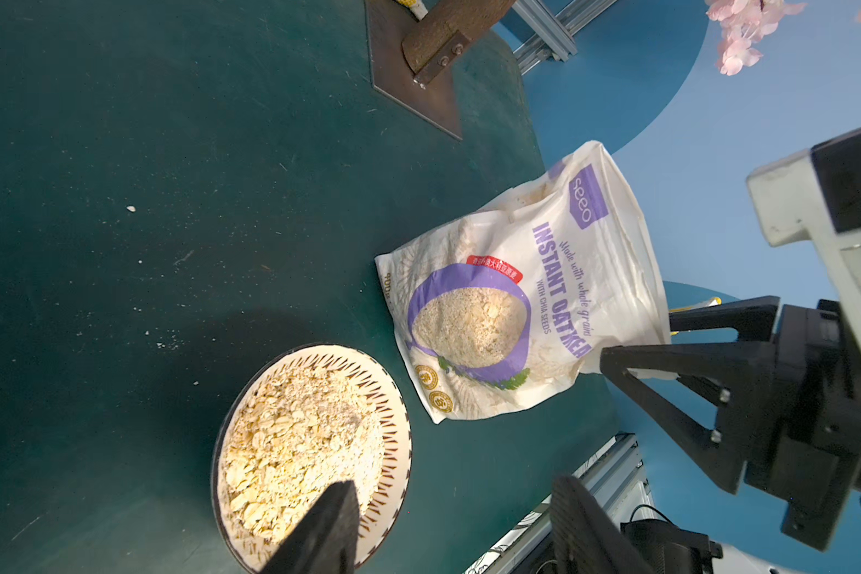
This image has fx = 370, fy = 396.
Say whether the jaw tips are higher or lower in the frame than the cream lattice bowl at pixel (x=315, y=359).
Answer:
Lower
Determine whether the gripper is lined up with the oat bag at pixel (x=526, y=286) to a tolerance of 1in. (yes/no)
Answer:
No
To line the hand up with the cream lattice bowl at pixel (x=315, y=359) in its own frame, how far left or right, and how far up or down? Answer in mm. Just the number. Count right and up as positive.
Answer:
-83, -54
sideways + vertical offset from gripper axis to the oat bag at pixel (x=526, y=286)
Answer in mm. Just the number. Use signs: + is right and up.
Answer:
45, -24
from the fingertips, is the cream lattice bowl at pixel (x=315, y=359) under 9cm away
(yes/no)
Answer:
No
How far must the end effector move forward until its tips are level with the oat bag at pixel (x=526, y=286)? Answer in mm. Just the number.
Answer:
142
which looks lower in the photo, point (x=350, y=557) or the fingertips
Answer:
Point (x=350, y=557)
